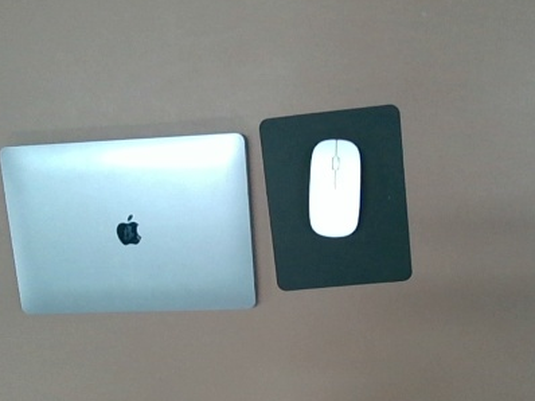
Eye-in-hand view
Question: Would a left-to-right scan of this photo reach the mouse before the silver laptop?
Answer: no

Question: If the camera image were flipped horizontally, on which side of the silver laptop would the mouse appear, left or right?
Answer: left

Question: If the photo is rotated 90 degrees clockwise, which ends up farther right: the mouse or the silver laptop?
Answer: the mouse

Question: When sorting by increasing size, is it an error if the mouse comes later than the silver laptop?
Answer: yes

